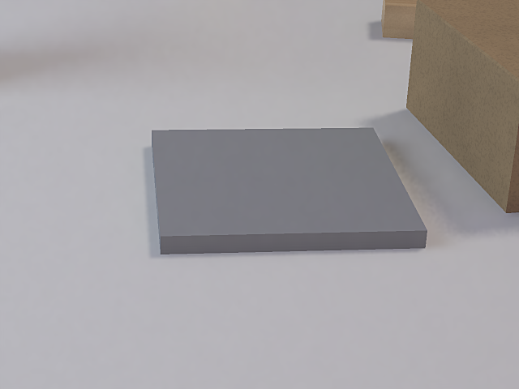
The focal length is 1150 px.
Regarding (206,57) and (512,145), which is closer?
(512,145)

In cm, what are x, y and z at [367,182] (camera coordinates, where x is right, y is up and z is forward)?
(4.4, 0.5, 47.1)

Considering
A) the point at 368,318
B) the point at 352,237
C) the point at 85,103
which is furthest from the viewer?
the point at 85,103

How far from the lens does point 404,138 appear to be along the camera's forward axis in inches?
21.03

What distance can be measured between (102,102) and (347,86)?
0.416 ft

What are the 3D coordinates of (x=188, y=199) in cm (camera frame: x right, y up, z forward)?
(-2.8, -0.2, 45.1)

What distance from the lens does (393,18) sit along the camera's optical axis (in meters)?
0.663

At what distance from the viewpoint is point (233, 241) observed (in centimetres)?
42.7

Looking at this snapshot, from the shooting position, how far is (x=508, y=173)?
461mm

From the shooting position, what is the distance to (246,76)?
60.1 centimetres

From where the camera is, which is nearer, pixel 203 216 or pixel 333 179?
pixel 203 216

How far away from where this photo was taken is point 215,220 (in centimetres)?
43.6

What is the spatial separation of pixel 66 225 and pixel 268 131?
113mm

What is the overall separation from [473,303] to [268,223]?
83 millimetres

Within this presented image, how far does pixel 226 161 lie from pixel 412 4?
0.745ft

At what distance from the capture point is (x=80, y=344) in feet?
1.215

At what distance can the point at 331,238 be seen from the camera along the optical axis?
43.1 centimetres
